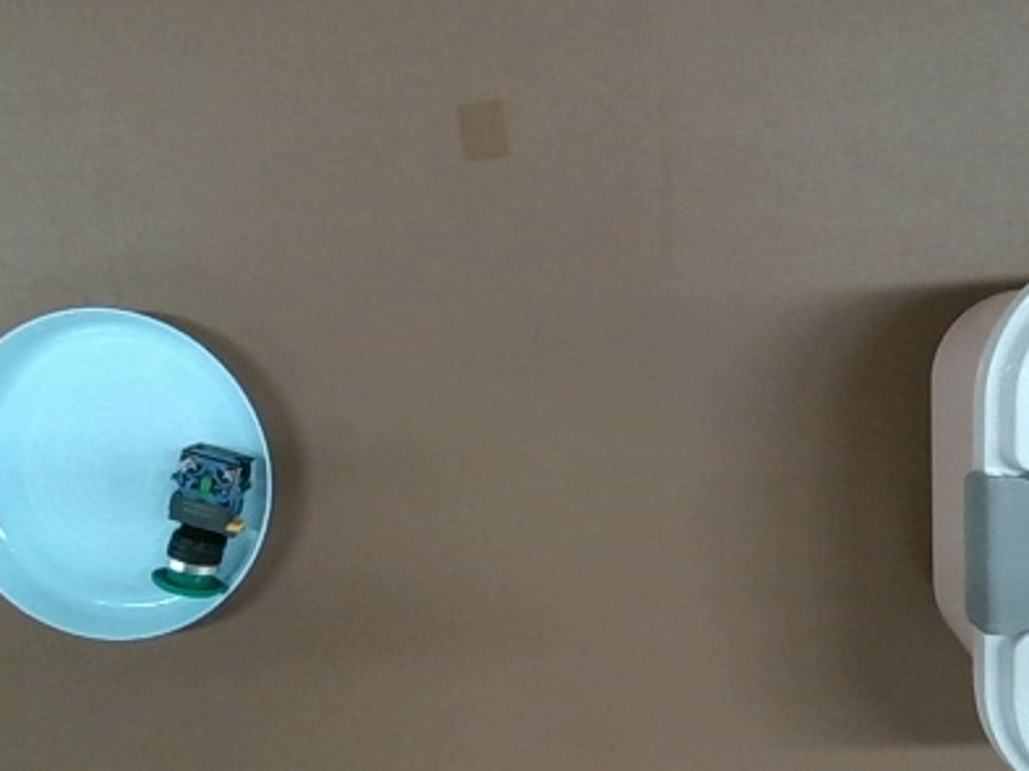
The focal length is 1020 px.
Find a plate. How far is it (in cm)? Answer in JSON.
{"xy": [69, 427], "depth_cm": 56.6}
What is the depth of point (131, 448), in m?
0.566
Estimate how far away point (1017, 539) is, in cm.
39.5
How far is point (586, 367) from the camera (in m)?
0.547
